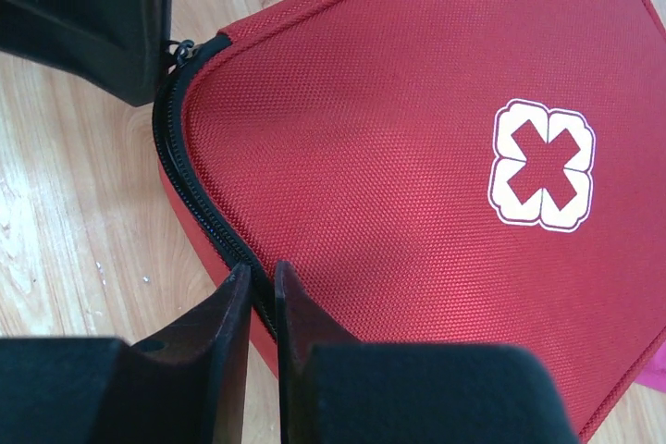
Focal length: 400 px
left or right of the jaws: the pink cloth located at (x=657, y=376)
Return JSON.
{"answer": "right"}
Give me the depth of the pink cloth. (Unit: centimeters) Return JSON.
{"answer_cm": 31.3}
